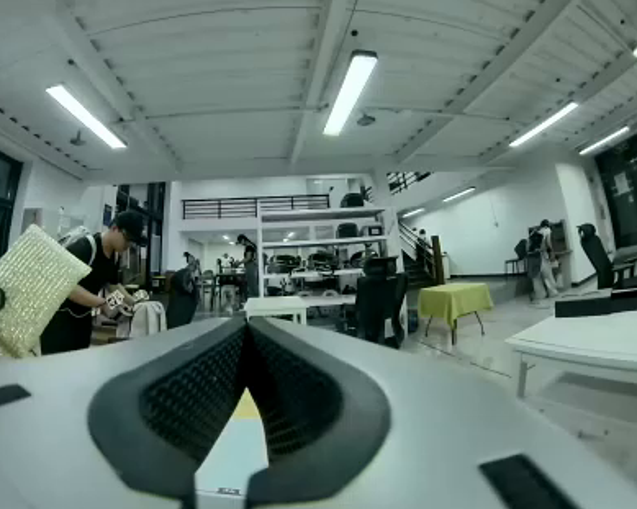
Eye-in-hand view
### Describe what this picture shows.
A dark gripper is held over a pale surface in a large white workshop-like room, with people, shelves, chairs and a cloth-covered table in the background.

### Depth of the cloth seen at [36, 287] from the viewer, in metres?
Approximately 0.15 m

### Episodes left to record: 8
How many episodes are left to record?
8 episodes

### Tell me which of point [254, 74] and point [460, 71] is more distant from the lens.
Point [460, 71]

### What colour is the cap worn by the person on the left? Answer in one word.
Black

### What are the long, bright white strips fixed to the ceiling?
They are ceiling lights.

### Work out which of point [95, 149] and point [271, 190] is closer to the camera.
Point [95, 149]

